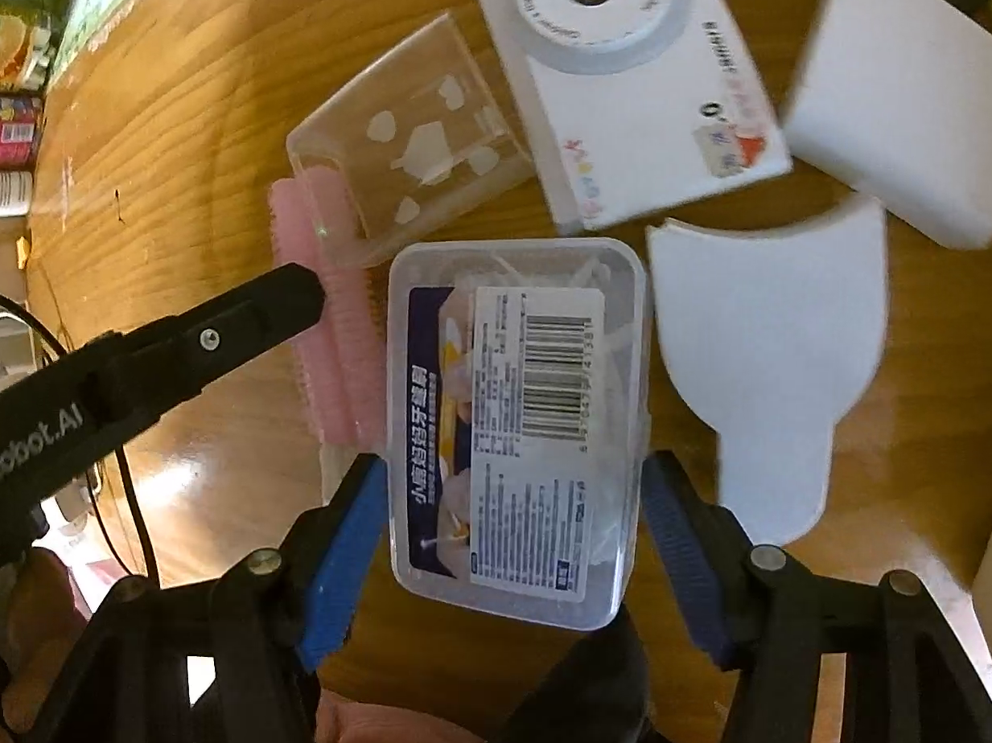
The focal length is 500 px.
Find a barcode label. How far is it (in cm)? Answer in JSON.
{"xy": [534, 375], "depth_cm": 10.2}
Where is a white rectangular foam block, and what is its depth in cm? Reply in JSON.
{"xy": [905, 100], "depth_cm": 7.0}
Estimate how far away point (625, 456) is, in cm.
9.8
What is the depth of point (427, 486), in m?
0.110
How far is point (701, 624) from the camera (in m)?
0.069
